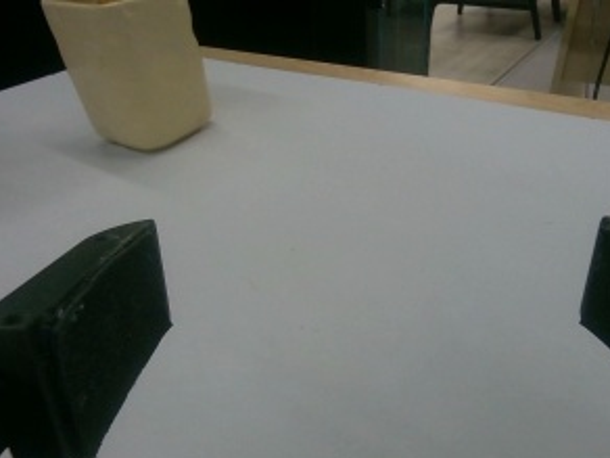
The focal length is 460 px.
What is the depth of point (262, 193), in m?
0.315
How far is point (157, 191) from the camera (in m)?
0.326
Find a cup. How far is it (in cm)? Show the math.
Position in the image: (130, 70)
Opposite edges: (74, 82), (200, 49)
Apparent size = sqrt((200 - 74)^2 + (82 - 49)^2) = 130 px
Real size: about 10.0 cm
Depth = focal length * real size / apparent size = 460 * 10.0 / 130 = 35.4 cm
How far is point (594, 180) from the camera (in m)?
0.301
